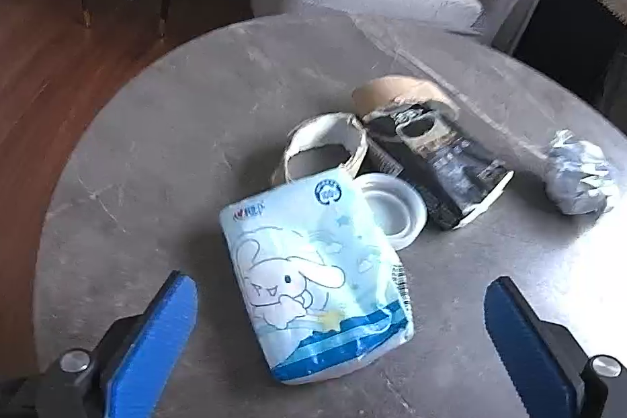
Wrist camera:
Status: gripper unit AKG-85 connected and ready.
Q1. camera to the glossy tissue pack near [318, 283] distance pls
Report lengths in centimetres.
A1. approximately 14.2 cm

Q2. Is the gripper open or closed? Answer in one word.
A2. Open

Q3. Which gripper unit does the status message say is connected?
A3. The connected gripper unit is AKG-85.

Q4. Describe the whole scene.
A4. A round grey table holds a light blue pack with a white cartoon character, a crumpled black wrapper, a white round lid-like item, cardboard-coloured rings and a crumpled silvery ball. Two blue-padded gripper fingers reach in from the lower corners, and a reddish-brown wooden floor shows at the upper left.

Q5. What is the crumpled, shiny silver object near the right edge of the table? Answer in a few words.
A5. A crumpled ball of foil or plastic

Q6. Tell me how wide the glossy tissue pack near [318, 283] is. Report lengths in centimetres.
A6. approximately 5.8 cm

